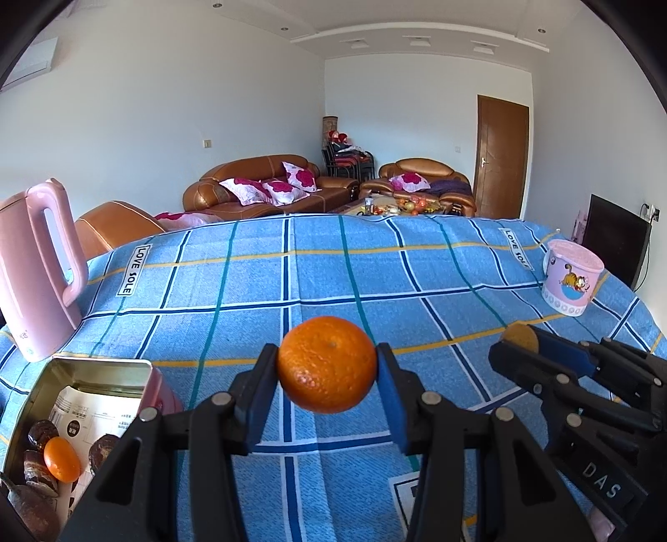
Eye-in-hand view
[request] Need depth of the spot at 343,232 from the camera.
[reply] Approx. 35 centimeters.
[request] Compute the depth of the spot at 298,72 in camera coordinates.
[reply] Approx. 289 centimeters.
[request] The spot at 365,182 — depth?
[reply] Approx. 324 centimeters.
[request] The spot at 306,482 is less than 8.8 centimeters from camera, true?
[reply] No.
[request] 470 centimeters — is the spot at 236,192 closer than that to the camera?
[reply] Yes.
